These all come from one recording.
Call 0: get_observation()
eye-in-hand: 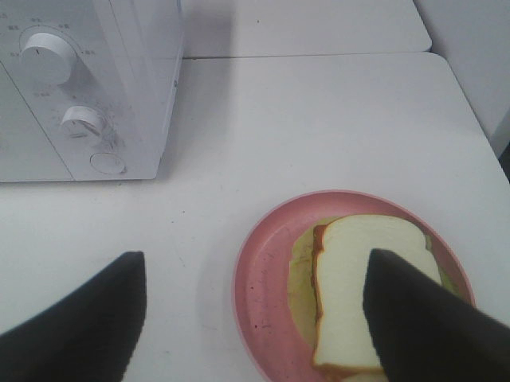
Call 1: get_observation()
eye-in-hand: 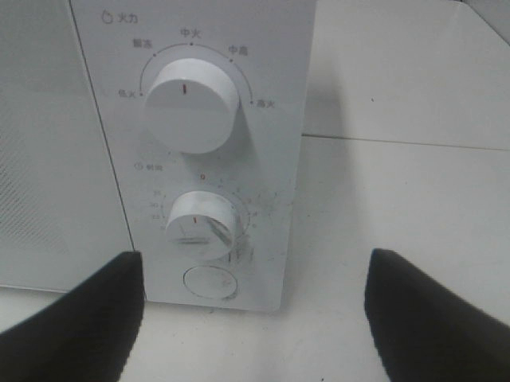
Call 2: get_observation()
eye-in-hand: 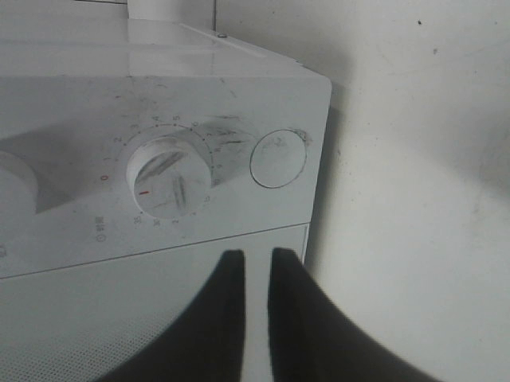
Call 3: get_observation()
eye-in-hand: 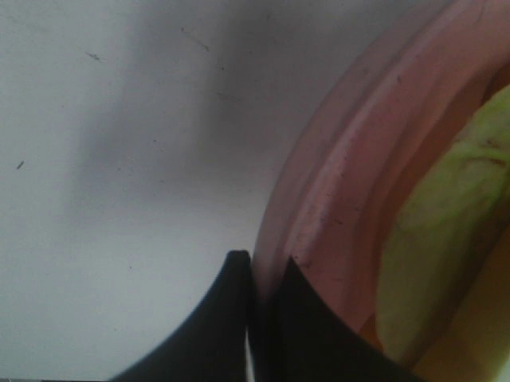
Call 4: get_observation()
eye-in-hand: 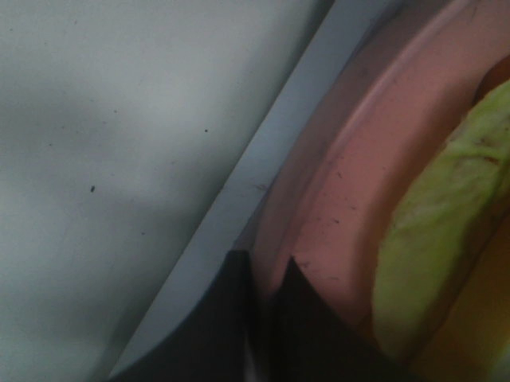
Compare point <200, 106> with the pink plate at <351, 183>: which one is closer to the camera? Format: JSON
{"value": "pink plate at <351, 183>"}

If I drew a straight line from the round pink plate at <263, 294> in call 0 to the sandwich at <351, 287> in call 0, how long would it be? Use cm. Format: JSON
{"value_cm": 8.8}

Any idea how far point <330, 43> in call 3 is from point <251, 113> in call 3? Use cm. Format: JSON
{"value_cm": 5.1}

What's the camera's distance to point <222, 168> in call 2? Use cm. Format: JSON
{"value_cm": 20.9}

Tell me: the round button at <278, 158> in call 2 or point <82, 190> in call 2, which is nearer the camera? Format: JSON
{"value": "point <82, 190> in call 2"}

